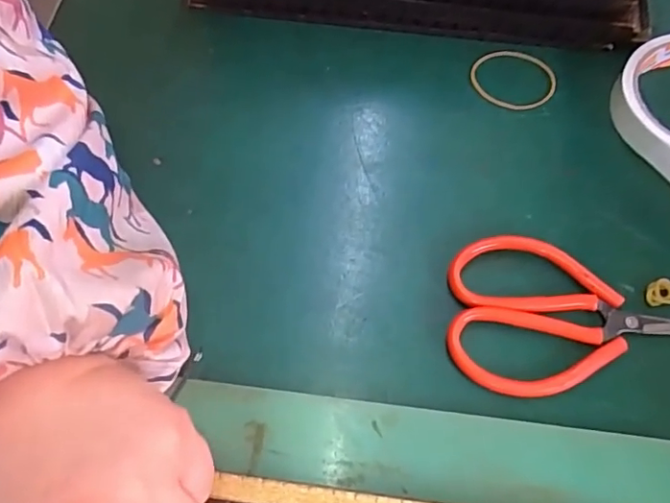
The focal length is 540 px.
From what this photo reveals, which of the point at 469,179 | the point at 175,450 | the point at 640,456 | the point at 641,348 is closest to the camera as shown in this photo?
the point at 175,450

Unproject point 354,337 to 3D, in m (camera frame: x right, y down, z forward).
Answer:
(0.010, 0.042, 0.263)

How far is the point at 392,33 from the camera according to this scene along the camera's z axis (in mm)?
349

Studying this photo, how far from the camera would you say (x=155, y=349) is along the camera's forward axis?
0.226 meters

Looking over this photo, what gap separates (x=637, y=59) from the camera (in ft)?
1.040

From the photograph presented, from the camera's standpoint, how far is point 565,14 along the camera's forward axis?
32.7cm

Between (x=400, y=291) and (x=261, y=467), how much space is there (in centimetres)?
10.6

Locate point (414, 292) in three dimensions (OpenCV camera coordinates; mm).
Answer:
(40, 21, 275)

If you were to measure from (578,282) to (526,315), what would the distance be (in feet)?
0.113

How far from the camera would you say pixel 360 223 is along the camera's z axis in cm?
29.1

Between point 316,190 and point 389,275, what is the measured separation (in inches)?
2.51

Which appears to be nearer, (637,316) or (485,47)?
(637,316)

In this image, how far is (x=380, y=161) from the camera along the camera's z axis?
30.9 centimetres

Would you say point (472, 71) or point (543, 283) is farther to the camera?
point (472, 71)

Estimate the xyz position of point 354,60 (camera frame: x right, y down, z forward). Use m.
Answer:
(0.012, -0.119, 0.341)

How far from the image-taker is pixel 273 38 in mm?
351

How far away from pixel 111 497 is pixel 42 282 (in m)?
0.071

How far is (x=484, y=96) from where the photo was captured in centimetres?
33.1

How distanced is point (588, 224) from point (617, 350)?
0.072m

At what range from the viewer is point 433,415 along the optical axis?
24.4 cm

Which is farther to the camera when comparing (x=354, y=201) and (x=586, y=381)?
(x=354, y=201)

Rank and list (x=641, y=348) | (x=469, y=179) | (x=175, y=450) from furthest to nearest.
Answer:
(x=469, y=179)
(x=641, y=348)
(x=175, y=450)

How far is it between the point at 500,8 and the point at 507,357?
210 millimetres
